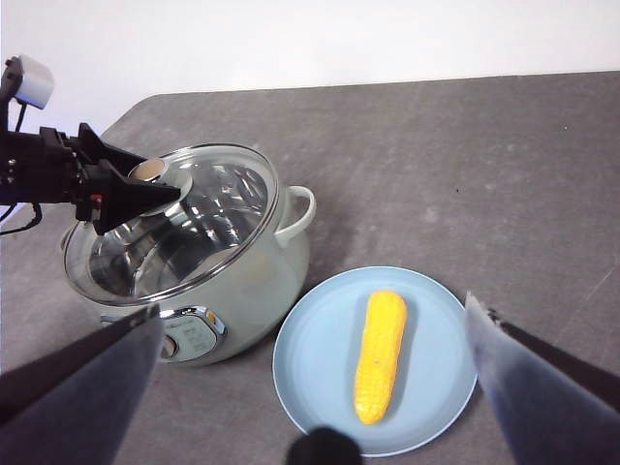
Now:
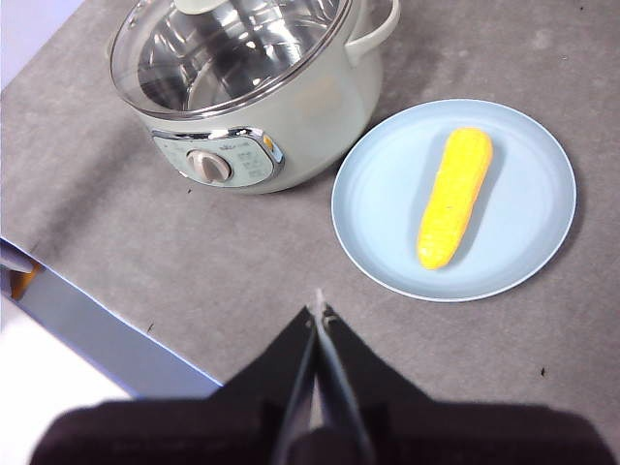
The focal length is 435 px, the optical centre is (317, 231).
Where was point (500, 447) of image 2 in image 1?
on the gripper
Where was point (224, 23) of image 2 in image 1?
[168, 214]
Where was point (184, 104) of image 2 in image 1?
[131, 288]
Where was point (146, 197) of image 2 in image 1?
hidden
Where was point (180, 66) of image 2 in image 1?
[127, 252]
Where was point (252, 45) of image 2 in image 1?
[194, 230]
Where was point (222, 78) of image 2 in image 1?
[167, 260]
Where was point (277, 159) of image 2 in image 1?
[220, 331]
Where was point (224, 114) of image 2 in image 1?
[170, 298]
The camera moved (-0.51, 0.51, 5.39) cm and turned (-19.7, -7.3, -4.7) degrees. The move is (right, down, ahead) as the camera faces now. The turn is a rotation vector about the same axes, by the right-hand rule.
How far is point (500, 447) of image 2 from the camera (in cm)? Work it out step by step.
Match in image 1: it moves with the camera, so can't triangulate
Estimated depth: about 5.3 cm
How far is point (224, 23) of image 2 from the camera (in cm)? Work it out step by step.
Match in image 1: (168, 214)
Lens distortion: small
Corrected for the turn = (168, 214) rotated by (19.7, 7.3, 4.7) degrees = (227, 48)
Parallax in y = 48 - 23 = 25 px
Pixels from centre = 48 - 231 = -183 px
Depth = (focal length * move down - pixels from centre * move ahead) / parallax = (435 * 0.51 - (-183) * 5.39) / 25 = (221.85 - (-986.37)) / 25 = 1208.22 / 25 = 48.3 cm
